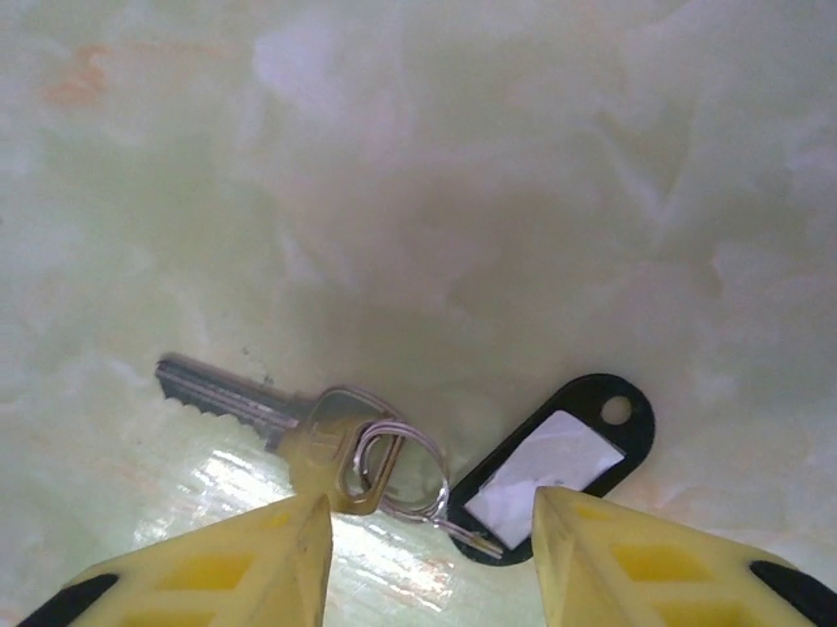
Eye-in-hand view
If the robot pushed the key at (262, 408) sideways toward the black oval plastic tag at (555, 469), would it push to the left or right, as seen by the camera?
right
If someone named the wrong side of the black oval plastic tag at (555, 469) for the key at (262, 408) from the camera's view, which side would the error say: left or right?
right
